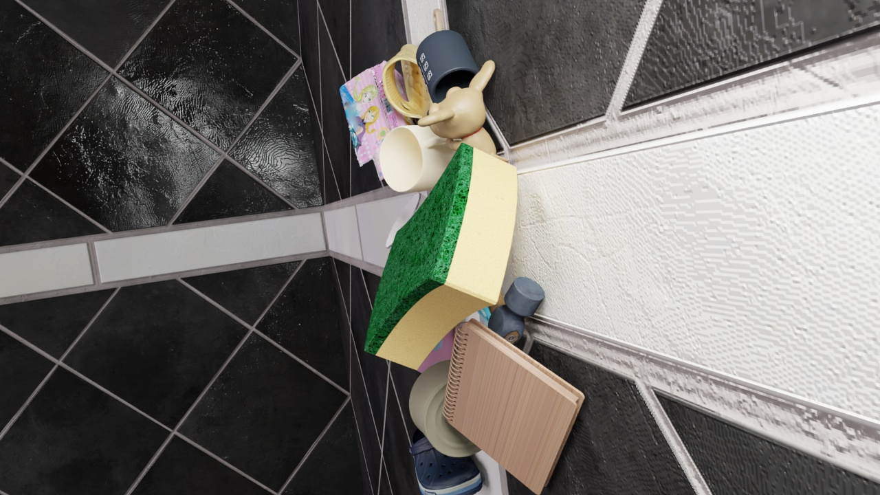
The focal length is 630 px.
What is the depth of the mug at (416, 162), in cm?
94.1
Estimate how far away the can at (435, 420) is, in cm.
94.9
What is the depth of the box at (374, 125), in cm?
111.7
